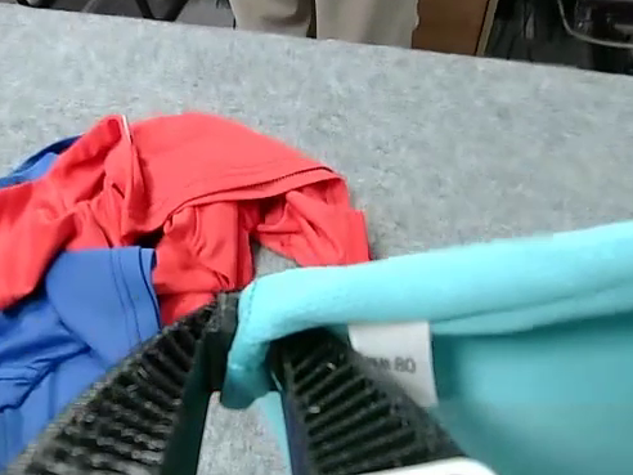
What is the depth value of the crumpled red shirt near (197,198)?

Estimated at 423 mm.

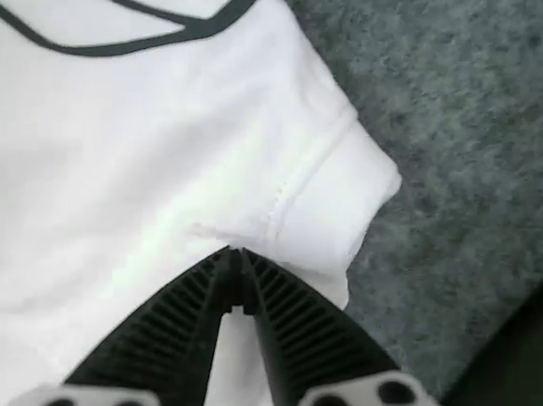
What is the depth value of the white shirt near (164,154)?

Estimated at 125 mm.

